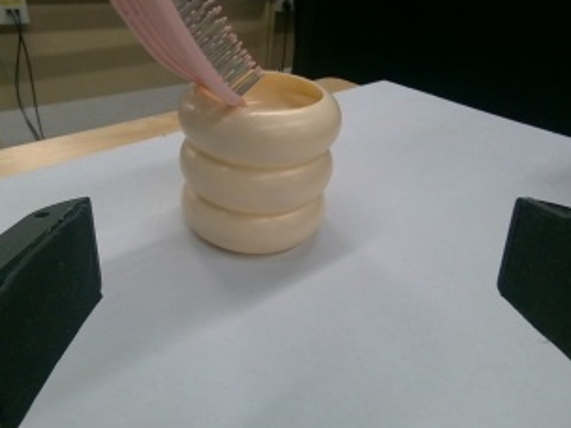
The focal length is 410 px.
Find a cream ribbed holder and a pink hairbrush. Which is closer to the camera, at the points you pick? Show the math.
Cream ribbed holder: at (256, 160), depth ≈ 22.9 cm
Pink hairbrush: at (168, 12), depth ≈ 16.6 cm
Comparison: 16.6 < 22.9
Closer to the camera: pink hairbrush
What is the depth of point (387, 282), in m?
0.261
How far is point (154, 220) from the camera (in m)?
0.302
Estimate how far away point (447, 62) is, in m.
1.167
